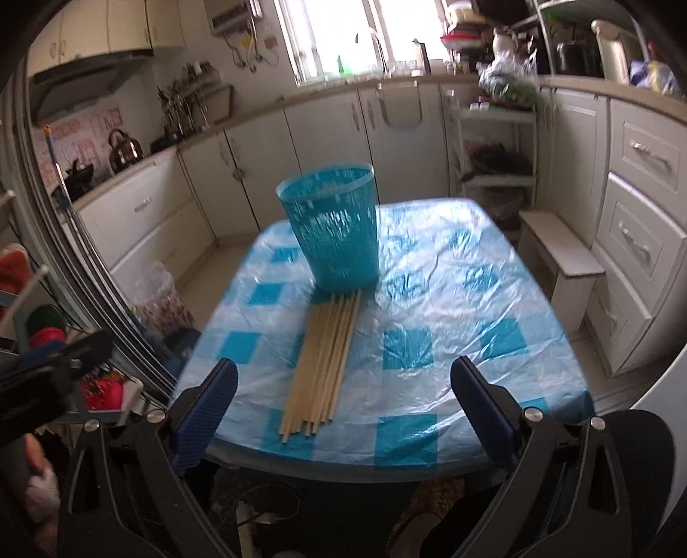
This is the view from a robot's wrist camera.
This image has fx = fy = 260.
**Compute the depth difference, the white stool at (562,253) minus the table at (451,308). Round it. Say it as you would aloud.**
twenty-five centimetres

**Depth to the teal perforated plastic cup at (334,227), please. Round it. Say it as you would aloud.**
thirty centimetres

**Which object, the surface at (221,201) or the surface at (247,341), has more distance to the camera?**
the surface at (221,201)

**How far apart are the surface at (220,391) and the table at (451,308) in real space, point to point? Round it. Say it as you would aloud.**
twenty-nine centimetres

**What depth would a depth sensor at the camera report for the surface at (311,134)? Round it. Say it as you would aloud.**
one hundred thirteen centimetres

**How much distance separates the camera from the surface at (220,391)? Round it. Say it as you would aloud.**
nine centimetres

**What's the camera depth reading for the surface at (371,70)? Round it. Say it as you would aloud.**
one hundred twenty-five centimetres

**Need depth of the surface at (464,447) from the camera. Round it. Say it as you would aloud.**
eighteen centimetres

